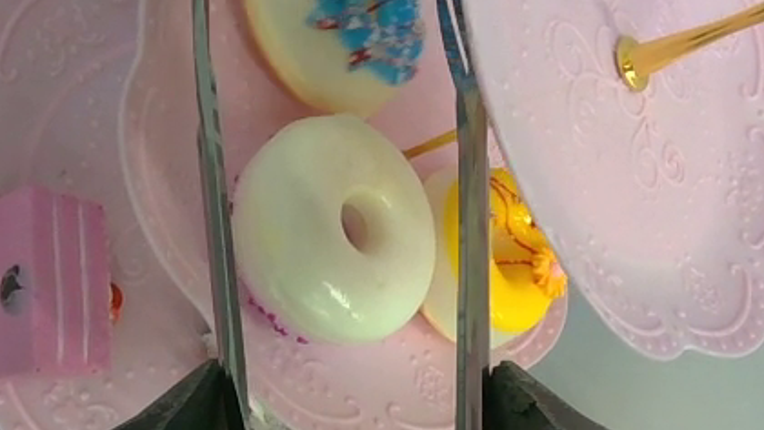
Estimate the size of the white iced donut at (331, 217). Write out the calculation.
True size: about 6.6 cm
Edge pixels: (324, 116), (343, 343)
Apparent size = sqrt((343 - 324)^2 + (343 - 116)^2) = 228 px
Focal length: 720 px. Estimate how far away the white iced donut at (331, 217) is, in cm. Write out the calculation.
Depth = focal length * true size / apparent size = 720 * 6.6 / 228 = 20.8 cm
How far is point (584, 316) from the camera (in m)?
0.423
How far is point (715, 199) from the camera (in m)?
0.208
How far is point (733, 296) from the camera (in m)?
0.194
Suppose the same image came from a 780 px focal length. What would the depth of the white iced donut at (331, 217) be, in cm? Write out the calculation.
Depth = focal length * true size / apparent size = 780 * 6.6 / 228 = 22.6 cm
